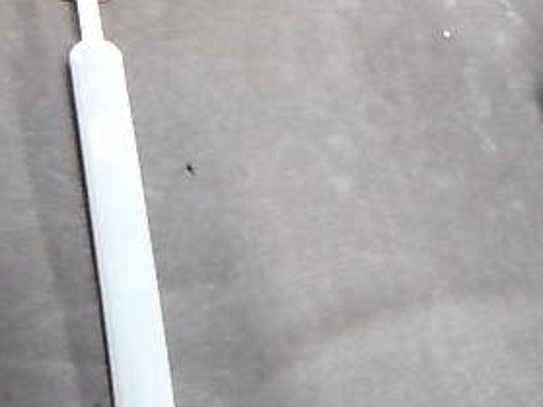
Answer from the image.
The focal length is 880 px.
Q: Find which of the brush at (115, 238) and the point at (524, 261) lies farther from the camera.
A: point at (524, 261)
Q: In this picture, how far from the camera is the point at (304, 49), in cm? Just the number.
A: 40.6
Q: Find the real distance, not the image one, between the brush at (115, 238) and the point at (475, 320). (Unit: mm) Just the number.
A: 150
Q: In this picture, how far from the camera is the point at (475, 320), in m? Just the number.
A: 0.358
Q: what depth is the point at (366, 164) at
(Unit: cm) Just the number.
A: 38.3
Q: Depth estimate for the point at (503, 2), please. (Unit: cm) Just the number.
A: 47.1
